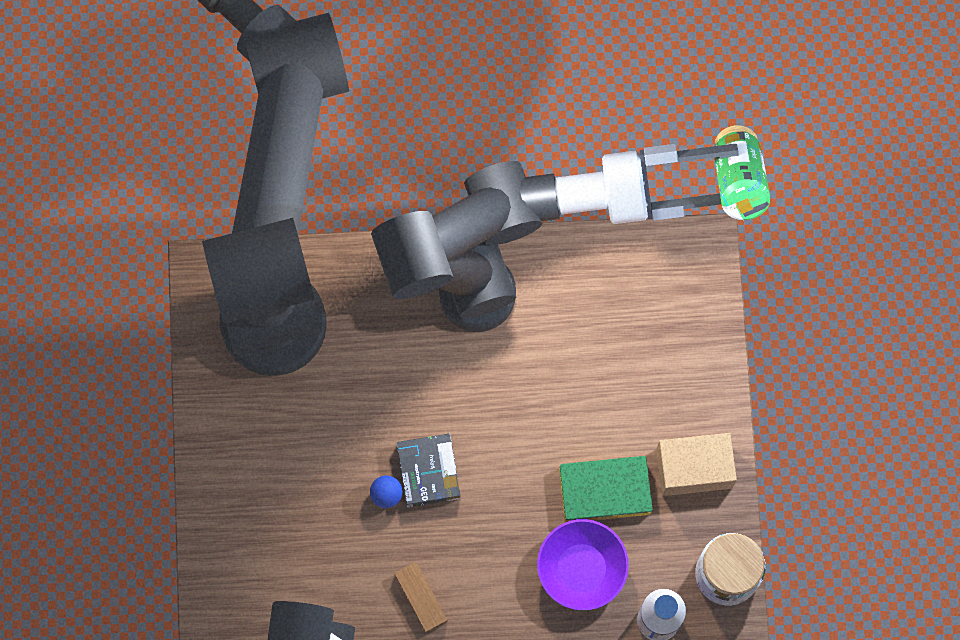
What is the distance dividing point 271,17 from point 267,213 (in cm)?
31.4

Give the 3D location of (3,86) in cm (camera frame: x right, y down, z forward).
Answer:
(-76.6, -37.6, 443.4)

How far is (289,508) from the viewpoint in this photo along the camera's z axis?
3.632 m

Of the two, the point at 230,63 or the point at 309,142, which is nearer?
the point at 309,142

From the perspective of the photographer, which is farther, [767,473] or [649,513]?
[767,473]

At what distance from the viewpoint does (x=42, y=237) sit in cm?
437.6

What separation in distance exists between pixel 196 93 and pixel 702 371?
1.150 meters

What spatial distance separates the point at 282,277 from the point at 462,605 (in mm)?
530

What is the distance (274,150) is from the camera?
3481 millimetres

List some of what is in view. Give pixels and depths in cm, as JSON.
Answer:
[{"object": "bowl", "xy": [582, 564], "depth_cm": 361.4}, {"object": "jar", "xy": [742, 175], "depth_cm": 347.6}]

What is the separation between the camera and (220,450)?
365.0 centimetres

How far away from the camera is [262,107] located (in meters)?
3.535

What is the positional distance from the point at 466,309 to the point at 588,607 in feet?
1.368

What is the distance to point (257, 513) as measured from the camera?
3.631m

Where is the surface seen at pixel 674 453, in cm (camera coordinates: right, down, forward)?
(25.3, 17.4, 358.8)

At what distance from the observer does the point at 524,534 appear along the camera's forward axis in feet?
11.898

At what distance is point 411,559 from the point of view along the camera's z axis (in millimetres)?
3618

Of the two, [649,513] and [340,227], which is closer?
[649,513]
